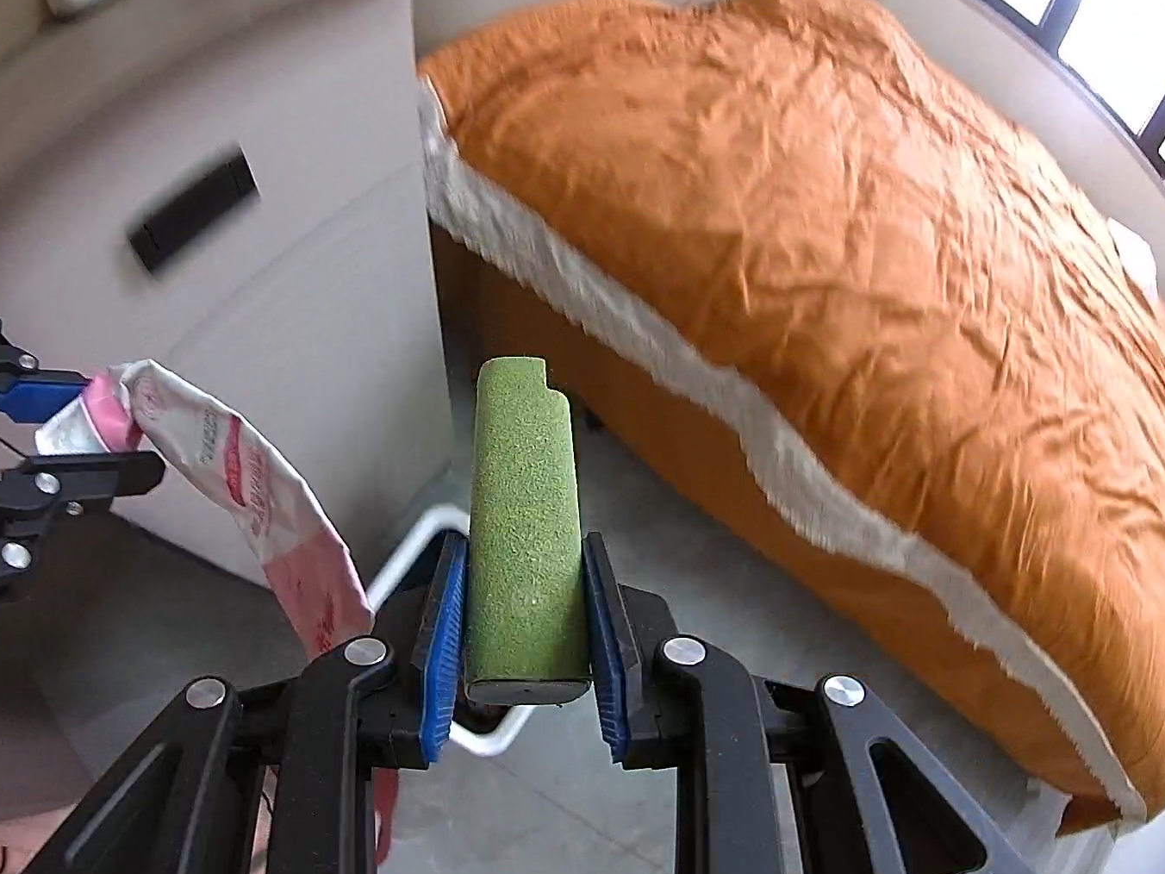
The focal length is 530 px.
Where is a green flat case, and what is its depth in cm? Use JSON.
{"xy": [522, 506], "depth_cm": 11.6}
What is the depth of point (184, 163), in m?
0.20
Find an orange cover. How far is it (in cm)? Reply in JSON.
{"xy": [828, 230], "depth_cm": 50.0}
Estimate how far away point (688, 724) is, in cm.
6.4
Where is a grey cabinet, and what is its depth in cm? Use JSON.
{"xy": [199, 221], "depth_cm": 22.8}
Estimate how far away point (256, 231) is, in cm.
26.7
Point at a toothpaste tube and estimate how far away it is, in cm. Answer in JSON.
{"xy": [251, 489], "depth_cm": 13.3}
